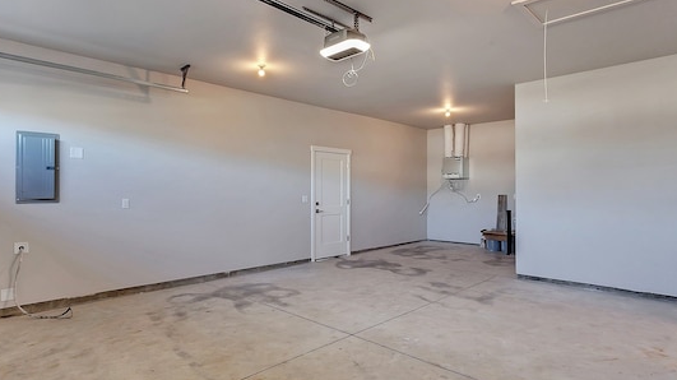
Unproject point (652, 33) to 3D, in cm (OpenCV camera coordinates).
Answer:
(310, -155, 379)

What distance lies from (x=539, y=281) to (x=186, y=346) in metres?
4.70

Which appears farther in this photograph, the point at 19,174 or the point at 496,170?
the point at 496,170

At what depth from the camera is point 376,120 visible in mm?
8062

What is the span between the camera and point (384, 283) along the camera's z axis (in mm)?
5251

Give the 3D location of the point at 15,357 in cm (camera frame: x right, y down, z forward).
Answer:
(-250, 130, 286)

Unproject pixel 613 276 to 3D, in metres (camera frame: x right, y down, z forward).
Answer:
(3.49, 1.09, 4.90)

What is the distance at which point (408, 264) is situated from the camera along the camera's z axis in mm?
6557

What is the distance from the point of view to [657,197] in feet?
15.2

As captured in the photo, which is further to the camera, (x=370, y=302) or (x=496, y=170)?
(x=496, y=170)

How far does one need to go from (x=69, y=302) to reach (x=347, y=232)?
180 inches

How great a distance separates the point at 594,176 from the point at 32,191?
6660 mm

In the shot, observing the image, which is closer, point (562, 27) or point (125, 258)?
point (562, 27)

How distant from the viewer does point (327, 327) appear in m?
3.59

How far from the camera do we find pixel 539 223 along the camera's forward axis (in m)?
5.39

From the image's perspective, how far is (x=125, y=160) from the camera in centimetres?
454

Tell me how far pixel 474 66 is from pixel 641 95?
205 centimetres

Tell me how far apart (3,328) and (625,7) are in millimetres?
6210

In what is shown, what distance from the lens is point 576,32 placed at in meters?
3.72

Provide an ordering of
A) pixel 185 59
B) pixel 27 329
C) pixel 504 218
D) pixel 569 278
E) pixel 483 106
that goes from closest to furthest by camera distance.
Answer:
pixel 27 329 < pixel 185 59 < pixel 569 278 < pixel 483 106 < pixel 504 218

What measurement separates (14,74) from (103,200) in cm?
156

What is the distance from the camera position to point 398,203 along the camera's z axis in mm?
8612

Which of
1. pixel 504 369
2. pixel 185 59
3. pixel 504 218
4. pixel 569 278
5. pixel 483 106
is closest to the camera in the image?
pixel 504 369
